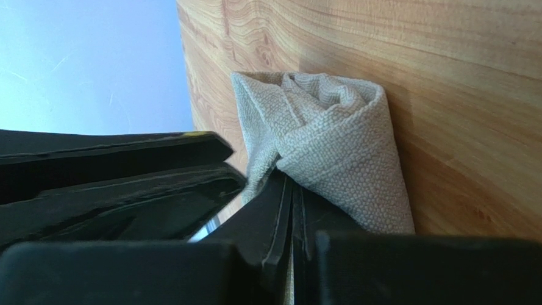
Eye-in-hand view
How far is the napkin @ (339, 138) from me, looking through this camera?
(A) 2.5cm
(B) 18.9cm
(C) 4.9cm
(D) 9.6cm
D
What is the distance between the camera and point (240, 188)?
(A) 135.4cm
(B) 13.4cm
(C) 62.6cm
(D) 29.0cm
B
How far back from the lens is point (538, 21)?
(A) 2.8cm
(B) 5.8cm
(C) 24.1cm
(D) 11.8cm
B
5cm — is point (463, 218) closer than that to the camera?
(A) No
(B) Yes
A
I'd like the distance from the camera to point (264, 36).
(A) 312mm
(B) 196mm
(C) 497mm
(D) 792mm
B
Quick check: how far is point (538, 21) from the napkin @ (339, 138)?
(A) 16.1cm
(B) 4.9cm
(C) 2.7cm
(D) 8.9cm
B
